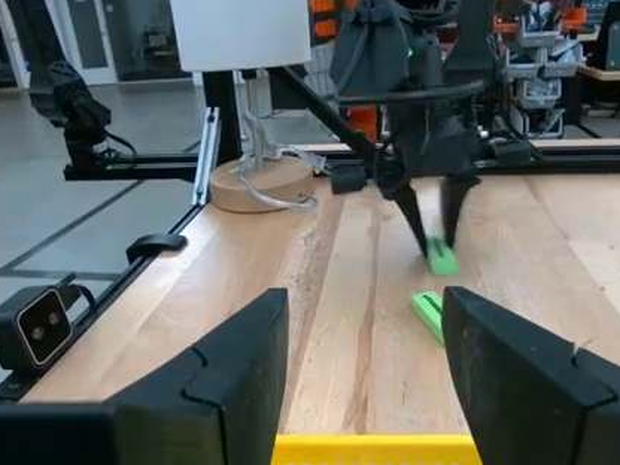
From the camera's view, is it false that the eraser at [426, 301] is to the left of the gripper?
yes
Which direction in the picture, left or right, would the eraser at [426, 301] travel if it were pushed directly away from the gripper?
right
